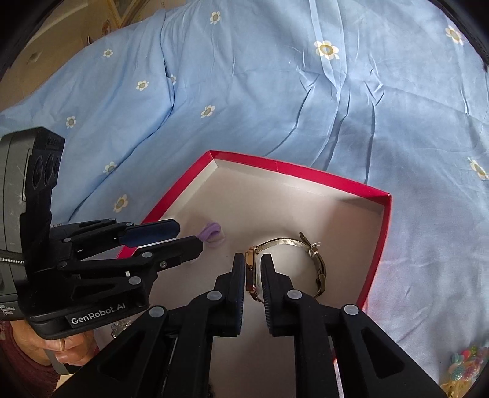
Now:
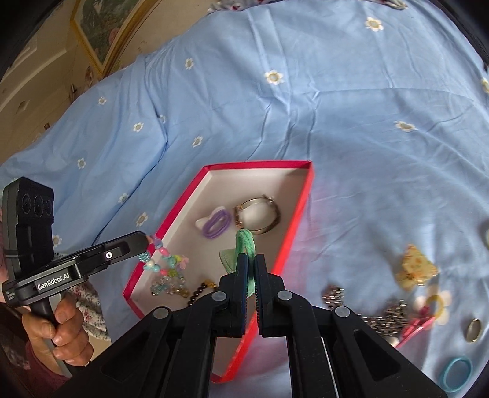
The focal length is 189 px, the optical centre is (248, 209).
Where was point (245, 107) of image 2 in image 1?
[279, 78]
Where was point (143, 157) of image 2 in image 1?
[140, 120]
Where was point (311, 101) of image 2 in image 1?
[371, 93]
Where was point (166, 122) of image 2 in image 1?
[175, 83]
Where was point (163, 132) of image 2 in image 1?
[170, 94]
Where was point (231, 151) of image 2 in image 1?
[251, 132]
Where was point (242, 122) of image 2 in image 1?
[272, 97]
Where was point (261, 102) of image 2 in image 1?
[302, 77]
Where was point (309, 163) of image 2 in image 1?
[386, 197]
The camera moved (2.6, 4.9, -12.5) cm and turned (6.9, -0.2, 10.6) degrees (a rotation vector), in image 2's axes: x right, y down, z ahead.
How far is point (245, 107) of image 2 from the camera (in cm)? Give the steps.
Match in image 1: (279, 78)
Lens distortion: too large to triangulate
Depth by eye ≈ 46.7 cm
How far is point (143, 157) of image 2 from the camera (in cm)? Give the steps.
Match in image 1: (140, 120)
Lens distortion: too large to triangulate
Depth by eye ≈ 65.8 cm
